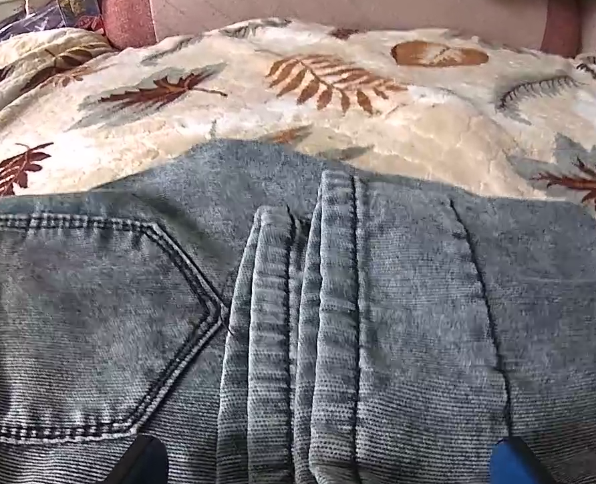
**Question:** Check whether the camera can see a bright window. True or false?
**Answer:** False.

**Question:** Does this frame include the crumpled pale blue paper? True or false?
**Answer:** False.

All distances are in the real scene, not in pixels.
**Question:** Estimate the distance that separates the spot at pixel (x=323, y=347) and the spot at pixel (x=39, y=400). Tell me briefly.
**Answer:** It comes to 10.3 cm.

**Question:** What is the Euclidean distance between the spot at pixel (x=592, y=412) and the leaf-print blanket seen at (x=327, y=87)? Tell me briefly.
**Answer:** I get 30.8 cm.

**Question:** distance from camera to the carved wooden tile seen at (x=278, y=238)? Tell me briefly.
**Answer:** This photo doesn't show any carved wooden tile.

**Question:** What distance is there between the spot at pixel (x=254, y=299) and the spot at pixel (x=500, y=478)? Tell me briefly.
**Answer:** It's about 10.3 cm.

